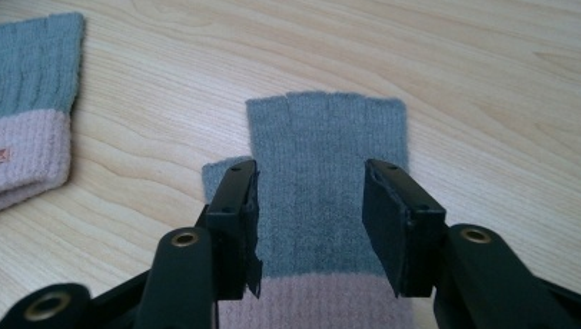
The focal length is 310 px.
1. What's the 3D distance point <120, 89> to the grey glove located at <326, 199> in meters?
0.156 metres
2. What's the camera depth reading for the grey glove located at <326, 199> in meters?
0.167 metres
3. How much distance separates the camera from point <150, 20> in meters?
0.235 metres
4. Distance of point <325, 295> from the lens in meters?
0.146 metres
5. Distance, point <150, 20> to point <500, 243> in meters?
0.260 metres
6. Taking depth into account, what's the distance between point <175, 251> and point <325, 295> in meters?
0.102 metres
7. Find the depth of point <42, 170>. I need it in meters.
0.165 metres
